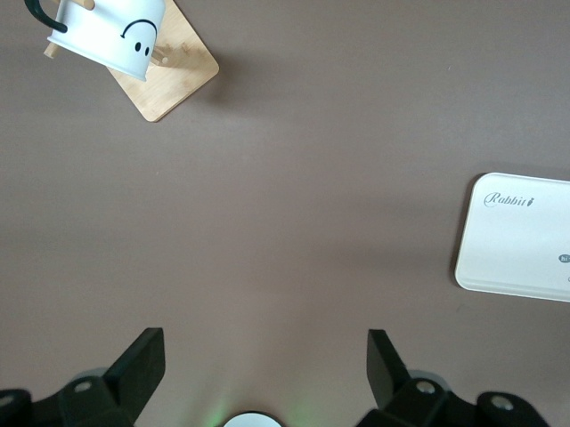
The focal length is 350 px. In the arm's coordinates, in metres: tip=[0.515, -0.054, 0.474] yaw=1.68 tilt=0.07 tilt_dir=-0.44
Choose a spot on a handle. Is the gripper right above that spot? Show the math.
Handle: pixel (42, 17)
Where the gripper would land: (292, 212)
Error right in the image ≈ -0.213 m
Error up in the image ≈ 0.224 m
Image right, in the arm's axes = (cos(yaw), sin(yaw)) = (cos(1.68), sin(1.68)) = (-0.109, 0.994)
Image up, in the arm's axes = (-sin(yaw), cos(yaw)) = (-0.994, -0.109)
Move = error right × image right + error up × image up = -0.213 × (-0.109, 0.994) + 0.224 × (-0.994, -0.109) = (-0.199, -0.236) m
New position = tip + move = (0.515, -0.054) + (-0.199, -0.236) = (0.316, -0.290) m
Distance to move = √((-0.199)² + (-0.236)²) = 0.309 m
Lined up (within 0.02 m)? 0.309 ≥ 0.02, so no
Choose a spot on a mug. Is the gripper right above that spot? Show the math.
Mug: pixel (116, 33)
Where the gripper would land: (292, 212)
Error right in the image ≈ -0.156 m
Error up in the image ≈ 0.215 m
Image right, in the arm's axes = (cos(yaw), sin(yaw)) = (cos(1.68), sin(1.68)) = (-0.109, 0.994)
Image up, in the arm's axes = (-sin(yaw), cos(yaw)) = (-0.994, -0.109)
Move = error right × image right + error up × image up = -0.156 × (-0.109, 0.994) + 0.215 × (-0.994, -0.109) = (-0.197, -0.178) m
New position = tip + move = (0.515, -0.054) + (-0.197, -0.178) = (0.318, -0.232) m
Distance to move = √((-0.197)² + (-0.178)²) = 0.266 m
Lined up (within 0.02 m)? 0.266 ≥ 0.02, so no
